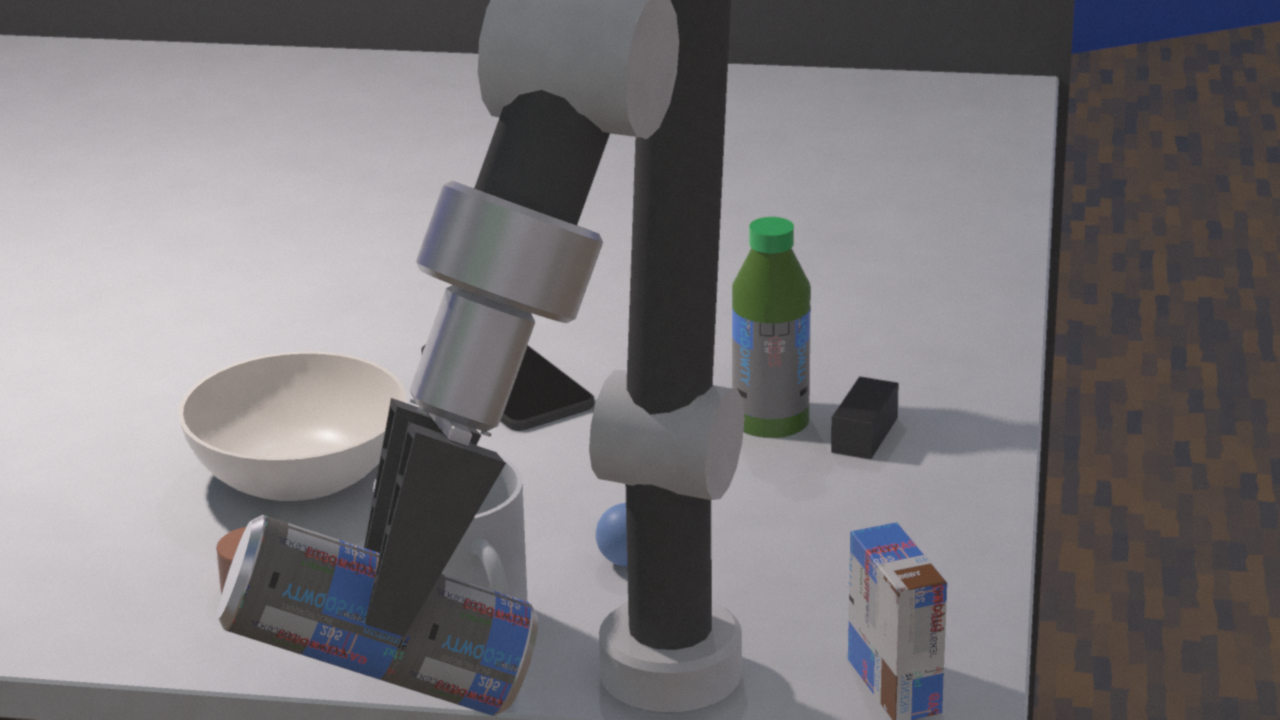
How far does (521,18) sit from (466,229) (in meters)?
0.094

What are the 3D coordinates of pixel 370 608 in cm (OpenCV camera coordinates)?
(-11.6, 10.7, 119.8)

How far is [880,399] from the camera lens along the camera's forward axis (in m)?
1.880

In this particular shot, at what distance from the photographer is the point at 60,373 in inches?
78.58

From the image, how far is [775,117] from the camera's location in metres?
2.393

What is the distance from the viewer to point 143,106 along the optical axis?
8.005 ft

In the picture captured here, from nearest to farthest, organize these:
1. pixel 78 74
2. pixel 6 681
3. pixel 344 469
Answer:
pixel 6 681, pixel 344 469, pixel 78 74

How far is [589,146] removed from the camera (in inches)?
47.52

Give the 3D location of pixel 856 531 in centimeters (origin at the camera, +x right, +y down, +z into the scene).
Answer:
(12.5, 9.9, 161.0)

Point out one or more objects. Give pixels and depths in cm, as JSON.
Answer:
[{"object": "bowl", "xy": [290, 422], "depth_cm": 189.8}, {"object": "can", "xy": [330, 609], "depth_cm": 120.2}]

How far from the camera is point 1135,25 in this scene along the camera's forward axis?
183.51 inches

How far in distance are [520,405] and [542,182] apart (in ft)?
2.404

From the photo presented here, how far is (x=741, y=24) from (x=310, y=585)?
4.479ft

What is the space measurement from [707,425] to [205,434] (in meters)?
0.465

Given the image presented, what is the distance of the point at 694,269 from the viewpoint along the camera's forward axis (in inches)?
59.39

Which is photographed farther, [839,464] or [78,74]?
[78,74]

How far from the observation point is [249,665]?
5.445 ft

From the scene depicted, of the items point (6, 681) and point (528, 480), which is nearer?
point (6, 681)
